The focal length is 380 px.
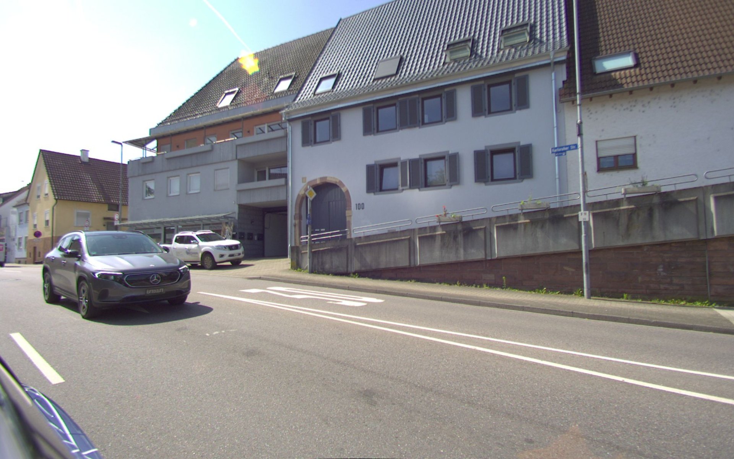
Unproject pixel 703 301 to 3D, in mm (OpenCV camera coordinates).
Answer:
(8216, 1699, 9161)

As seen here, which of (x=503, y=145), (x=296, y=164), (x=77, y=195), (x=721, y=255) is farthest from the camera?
(x=77, y=195)

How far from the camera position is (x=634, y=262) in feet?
32.5

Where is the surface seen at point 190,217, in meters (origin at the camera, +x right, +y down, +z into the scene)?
(-10.80, -0.69, 24.08)

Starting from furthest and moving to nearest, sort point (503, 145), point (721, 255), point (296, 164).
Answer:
point (296, 164)
point (503, 145)
point (721, 255)

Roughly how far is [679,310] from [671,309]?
14 cm

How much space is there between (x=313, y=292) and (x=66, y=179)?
35183mm

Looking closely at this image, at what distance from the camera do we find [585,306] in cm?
880

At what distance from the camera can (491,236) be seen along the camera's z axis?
456 inches

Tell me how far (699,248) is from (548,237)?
3294 mm

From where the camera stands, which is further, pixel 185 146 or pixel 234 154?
pixel 185 146

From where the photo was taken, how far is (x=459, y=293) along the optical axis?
35.3 feet

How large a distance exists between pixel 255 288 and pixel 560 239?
887cm

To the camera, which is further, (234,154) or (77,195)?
(77,195)

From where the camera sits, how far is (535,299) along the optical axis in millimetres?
9923

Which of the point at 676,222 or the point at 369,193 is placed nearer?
the point at 676,222

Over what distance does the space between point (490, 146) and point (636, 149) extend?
197 inches

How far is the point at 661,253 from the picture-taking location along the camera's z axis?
9.63 meters

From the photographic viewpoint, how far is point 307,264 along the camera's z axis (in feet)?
49.1

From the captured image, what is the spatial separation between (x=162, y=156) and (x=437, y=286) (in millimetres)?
21353

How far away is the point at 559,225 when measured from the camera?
34.9 ft

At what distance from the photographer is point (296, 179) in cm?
2032

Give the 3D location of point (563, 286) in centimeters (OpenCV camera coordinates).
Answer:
(565, 159, 1063)
